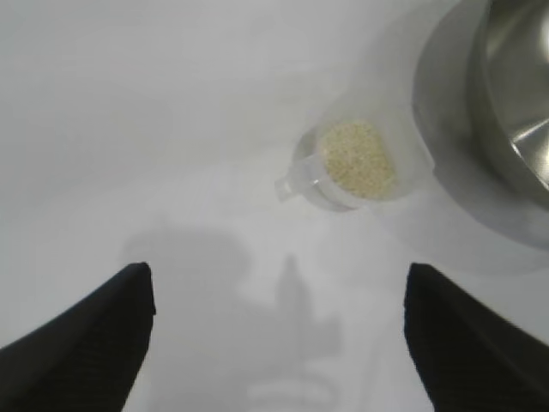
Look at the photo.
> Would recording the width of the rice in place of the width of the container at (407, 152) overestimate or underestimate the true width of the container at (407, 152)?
Underestimate
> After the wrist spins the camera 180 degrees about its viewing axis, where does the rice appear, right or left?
Left
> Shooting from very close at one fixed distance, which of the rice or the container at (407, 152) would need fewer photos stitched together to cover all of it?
The rice
